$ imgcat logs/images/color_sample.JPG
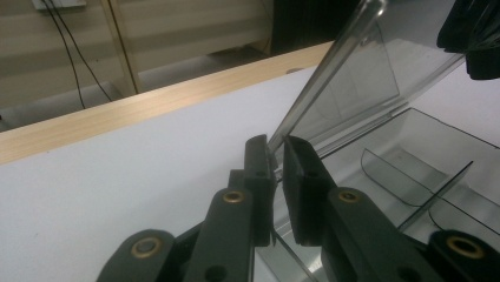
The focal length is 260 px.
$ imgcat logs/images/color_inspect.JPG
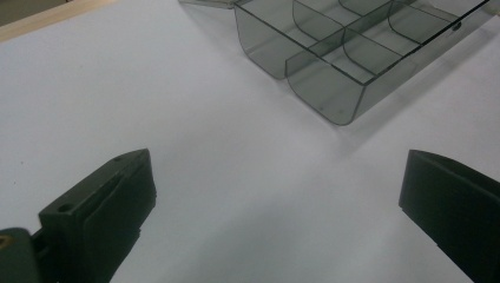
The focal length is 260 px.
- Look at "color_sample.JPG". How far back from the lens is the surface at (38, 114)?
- 1301 millimeters
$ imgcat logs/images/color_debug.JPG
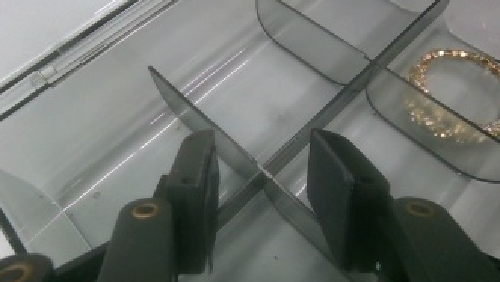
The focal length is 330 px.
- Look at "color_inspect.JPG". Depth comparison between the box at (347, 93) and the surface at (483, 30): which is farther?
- the surface at (483, 30)
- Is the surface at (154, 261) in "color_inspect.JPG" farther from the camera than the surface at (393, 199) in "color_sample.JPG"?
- no
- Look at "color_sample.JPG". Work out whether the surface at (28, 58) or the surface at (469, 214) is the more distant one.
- the surface at (28, 58)
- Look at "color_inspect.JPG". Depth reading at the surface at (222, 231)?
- 141 millimeters
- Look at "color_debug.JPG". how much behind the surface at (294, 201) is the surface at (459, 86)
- 27 millimeters
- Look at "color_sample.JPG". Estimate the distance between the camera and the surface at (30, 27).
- 949 millimeters
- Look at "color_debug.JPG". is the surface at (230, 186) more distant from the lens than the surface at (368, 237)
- yes
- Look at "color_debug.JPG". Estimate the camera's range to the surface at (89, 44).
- 162 millimeters
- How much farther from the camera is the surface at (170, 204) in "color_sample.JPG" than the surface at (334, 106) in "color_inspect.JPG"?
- 36 millimeters
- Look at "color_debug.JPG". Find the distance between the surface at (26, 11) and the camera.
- 174 millimeters
